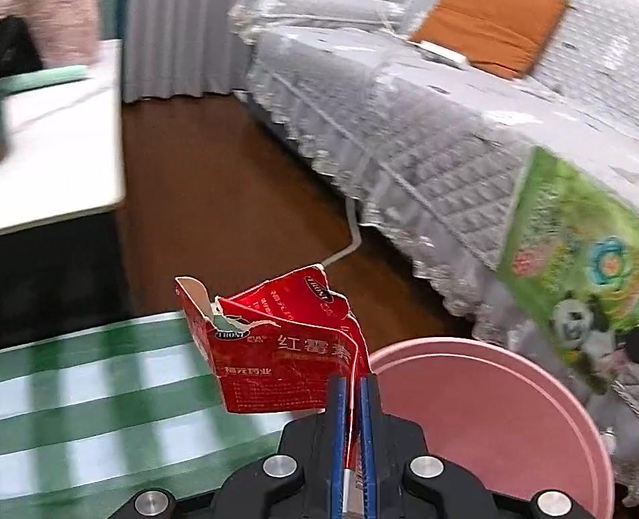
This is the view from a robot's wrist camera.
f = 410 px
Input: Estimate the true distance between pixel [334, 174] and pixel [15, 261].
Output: approximately 863 mm
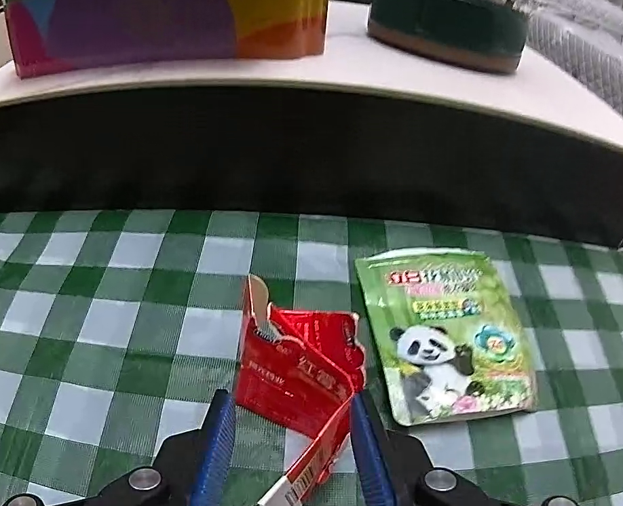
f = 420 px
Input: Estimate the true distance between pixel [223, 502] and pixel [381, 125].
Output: approximately 223 mm
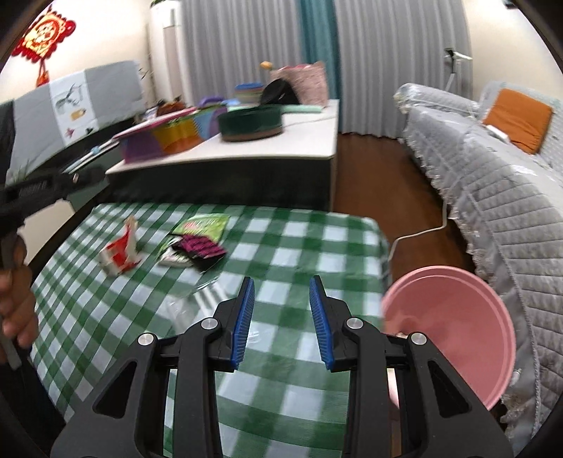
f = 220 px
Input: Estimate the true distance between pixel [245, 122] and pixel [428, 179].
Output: approximately 1229 mm
